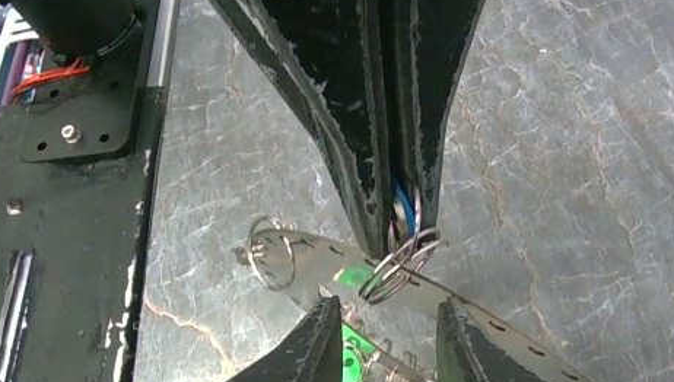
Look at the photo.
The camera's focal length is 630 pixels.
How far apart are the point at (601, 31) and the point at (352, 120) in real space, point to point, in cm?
30.4 cm
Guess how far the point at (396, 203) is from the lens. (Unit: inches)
5.1 in
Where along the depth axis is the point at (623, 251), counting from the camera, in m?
0.292 m
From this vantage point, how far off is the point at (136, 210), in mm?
367 mm
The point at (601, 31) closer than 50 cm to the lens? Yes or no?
yes
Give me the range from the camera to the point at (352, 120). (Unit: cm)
10.9 cm
